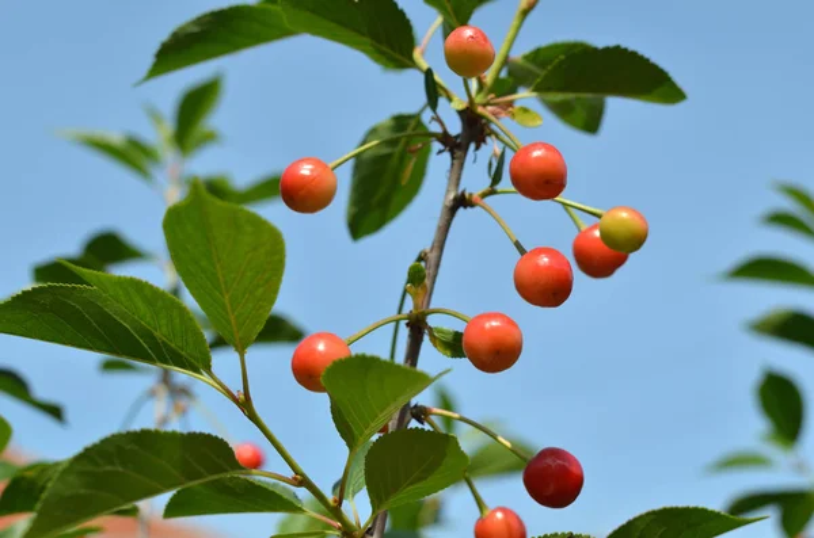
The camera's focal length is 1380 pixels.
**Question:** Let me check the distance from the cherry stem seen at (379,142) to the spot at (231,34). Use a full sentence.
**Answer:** Measured point to point, the cherry stem seen at (379,142) and the spot at (231,34) are 11.8cm apart.

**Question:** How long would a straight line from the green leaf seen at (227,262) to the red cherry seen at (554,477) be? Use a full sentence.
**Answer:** A straight line from the green leaf seen at (227,262) to the red cherry seen at (554,477) would be 11.6cm long.

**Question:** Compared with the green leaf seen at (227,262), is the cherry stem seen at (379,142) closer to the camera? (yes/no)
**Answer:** no

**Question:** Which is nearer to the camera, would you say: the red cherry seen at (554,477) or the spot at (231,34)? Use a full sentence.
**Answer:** In this photo, of the red cherry seen at (554,477) and the spot at (231,34), the one closer to the camera is the red cherry seen at (554,477).

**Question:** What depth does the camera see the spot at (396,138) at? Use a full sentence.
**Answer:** In this image, the depth of the spot at (396,138) is roughly 54.4cm.

